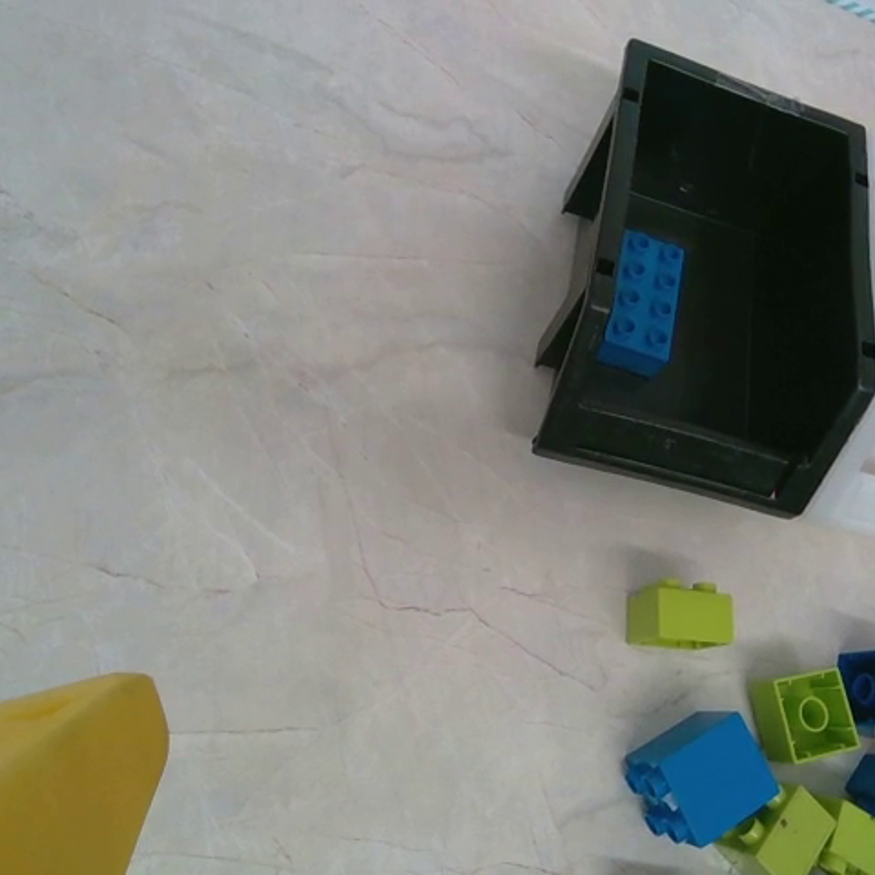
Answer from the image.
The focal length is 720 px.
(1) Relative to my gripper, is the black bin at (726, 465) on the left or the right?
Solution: Right
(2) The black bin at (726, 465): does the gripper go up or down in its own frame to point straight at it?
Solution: Down
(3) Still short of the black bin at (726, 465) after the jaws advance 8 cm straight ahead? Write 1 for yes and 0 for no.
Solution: 1
